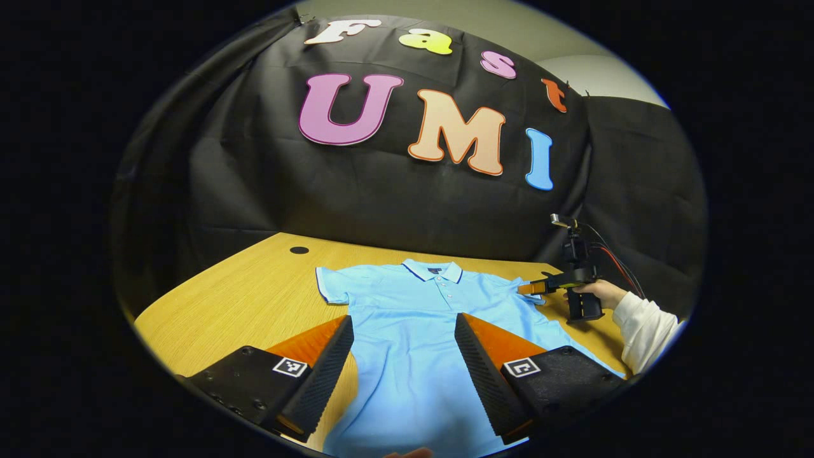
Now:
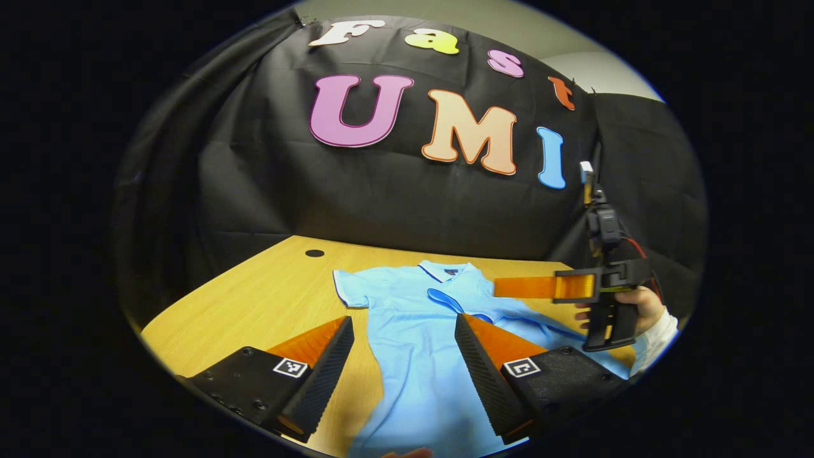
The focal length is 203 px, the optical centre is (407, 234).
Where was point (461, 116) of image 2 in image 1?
[449, 116]
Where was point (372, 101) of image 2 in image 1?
[361, 100]
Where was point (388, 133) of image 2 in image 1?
[375, 132]
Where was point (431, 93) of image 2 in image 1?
[420, 92]
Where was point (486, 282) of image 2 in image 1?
[469, 282]
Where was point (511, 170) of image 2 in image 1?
[498, 171]
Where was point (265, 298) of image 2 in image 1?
[248, 293]
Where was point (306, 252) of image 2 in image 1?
[291, 249]
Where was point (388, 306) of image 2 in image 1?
[369, 304]
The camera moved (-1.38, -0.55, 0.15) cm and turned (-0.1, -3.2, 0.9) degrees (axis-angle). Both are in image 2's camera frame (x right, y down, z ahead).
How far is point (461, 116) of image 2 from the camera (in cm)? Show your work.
Same point in image 1: (449, 116)
Lens distortion: too large to triangulate
Estimated depth ≈ 52.4 cm
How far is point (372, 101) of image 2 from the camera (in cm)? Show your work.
Same point in image 1: (361, 100)
Lens distortion: too large to triangulate
Estimated depth ≈ 49.1 cm
